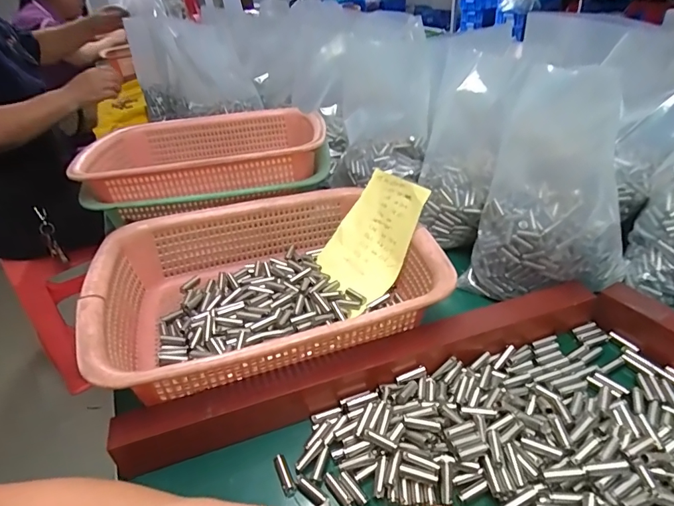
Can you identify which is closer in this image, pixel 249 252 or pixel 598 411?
pixel 598 411

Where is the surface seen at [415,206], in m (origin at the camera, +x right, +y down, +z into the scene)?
(0.076, -0.045, 0.409)

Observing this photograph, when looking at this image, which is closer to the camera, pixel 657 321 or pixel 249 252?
pixel 657 321

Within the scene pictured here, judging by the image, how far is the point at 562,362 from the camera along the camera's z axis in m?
0.353

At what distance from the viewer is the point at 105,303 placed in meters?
0.339

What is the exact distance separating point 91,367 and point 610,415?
1.179 ft

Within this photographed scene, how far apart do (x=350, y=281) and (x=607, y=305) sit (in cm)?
23.8

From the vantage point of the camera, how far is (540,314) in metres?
0.363

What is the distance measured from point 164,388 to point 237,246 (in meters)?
0.206

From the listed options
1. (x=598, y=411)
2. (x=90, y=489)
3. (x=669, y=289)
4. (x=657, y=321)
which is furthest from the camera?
(x=669, y=289)

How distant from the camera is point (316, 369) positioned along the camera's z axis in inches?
12.66

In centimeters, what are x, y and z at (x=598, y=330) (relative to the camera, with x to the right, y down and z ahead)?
(23.5, 6.9, 37.8)

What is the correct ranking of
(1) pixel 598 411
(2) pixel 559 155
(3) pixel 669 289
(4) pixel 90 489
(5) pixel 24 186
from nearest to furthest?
(4) pixel 90 489 → (1) pixel 598 411 → (3) pixel 669 289 → (2) pixel 559 155 → (5) pixel 24 186

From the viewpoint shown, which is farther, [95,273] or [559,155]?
[559,155]

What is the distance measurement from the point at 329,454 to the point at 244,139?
50.4cm

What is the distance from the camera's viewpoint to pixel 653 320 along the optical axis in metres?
0.344

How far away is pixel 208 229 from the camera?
0.455 m

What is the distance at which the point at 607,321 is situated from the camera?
0.378 metres

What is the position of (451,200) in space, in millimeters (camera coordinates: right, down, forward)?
(127, -58, 465)

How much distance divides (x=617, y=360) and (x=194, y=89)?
0.802 meters

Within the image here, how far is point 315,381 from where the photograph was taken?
31.1cm

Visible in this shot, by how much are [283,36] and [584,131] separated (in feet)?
1.893

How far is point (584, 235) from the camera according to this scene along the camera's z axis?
36.0 centimetres
